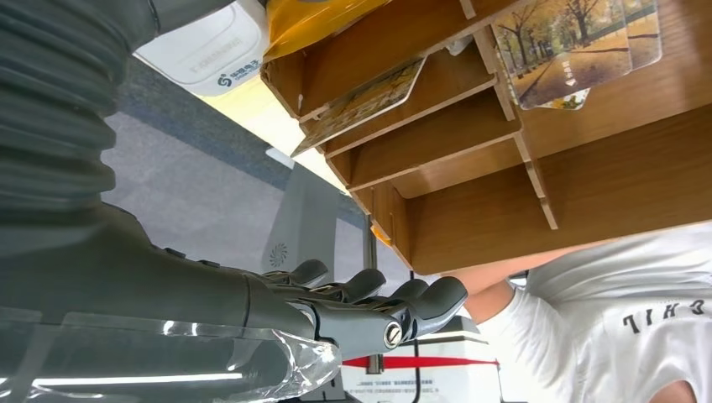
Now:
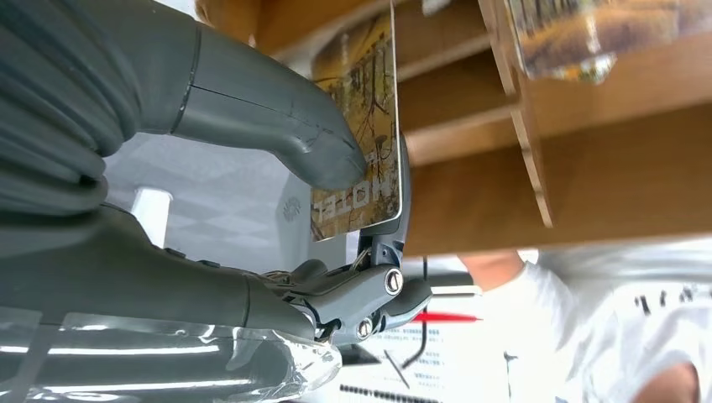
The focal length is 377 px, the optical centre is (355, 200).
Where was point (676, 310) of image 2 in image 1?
[663, 327]
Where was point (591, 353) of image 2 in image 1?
[589, 377]
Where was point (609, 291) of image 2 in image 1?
[598, 313]
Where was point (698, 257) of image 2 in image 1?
[675, 275]
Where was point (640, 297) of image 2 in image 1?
[628, 317]
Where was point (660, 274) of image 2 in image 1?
[643, 293]
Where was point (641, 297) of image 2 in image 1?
[628, 317]
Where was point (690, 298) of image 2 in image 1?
[674, 316]
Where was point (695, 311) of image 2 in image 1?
[681, 328]
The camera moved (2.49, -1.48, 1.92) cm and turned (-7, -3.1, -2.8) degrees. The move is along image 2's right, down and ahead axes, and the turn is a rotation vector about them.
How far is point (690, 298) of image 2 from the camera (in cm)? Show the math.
In image 1: (674, 316)
Lens distortion: small
Without the rotation = (674, 316) rotated by (7, 3.1, 2.8) degrees = (694, 287)
Shift in y = 287 - 298 = -11 px
Pixels from centre = 287 - 200 = 87 px
Depth = (focal length * move down - pixels from centre * move ahead) / shift = (377 * (-1.48) - 87 * 1.92) / (-11) = (-557.96 - 167.04) / (-11) = -725 / (-11) = 65.9 cm
